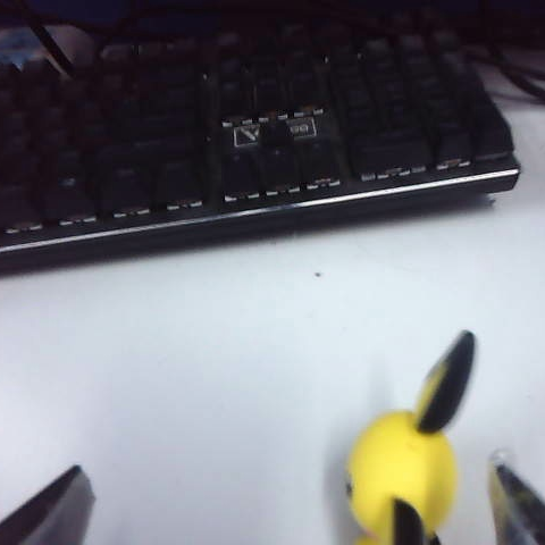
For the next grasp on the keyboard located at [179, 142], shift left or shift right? left
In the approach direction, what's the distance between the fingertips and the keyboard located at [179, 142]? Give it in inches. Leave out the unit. 7.3
